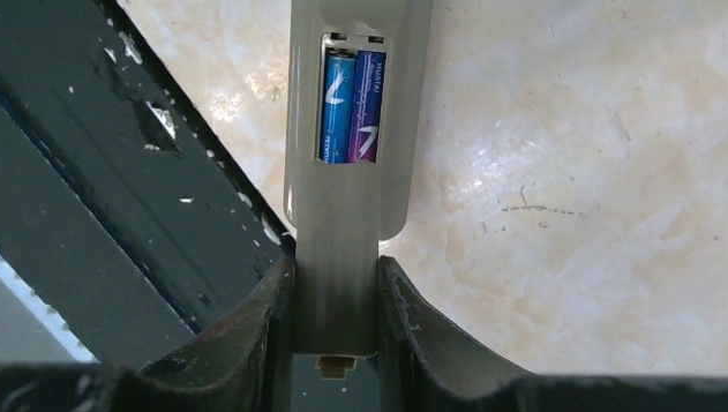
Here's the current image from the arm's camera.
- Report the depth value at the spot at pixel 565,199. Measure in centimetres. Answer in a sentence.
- From where the picture was taken, the spot at pixel 565,199 is about 20.4 centimetres away.
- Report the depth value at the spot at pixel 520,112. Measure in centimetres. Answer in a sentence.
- From where the picture was taken, the spot at pixel 520,112 is about 19.3 centimetres away.
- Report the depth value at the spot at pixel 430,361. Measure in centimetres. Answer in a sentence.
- From where the picture was taken, the spot at pixel 430,361 is about 7.5 centimetres away.
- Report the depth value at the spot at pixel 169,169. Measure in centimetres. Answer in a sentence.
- From where the picture was taken, the spot at pixel 169,169 is about 21.1 centimetres away.
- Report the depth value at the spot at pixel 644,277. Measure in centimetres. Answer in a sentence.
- From where the picture was taken, the spot at pixel 644,277 is about 21.3 centimetres away.
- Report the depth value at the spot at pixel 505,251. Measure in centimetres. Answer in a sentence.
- From where the picture was taken, the spot at pixel 505,251 is about 21.4 centimetres away.
